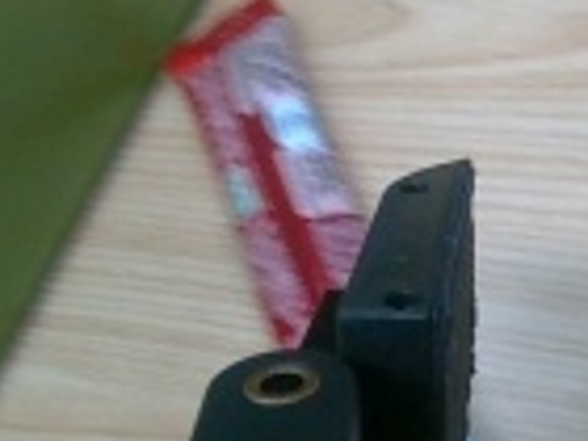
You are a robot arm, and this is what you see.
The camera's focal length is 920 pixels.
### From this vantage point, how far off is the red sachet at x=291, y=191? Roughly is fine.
Estimated at 173mm.

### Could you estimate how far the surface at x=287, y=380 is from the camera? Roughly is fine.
Maybe 74mm.

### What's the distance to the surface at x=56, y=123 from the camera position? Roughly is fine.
Maybe 181mm.

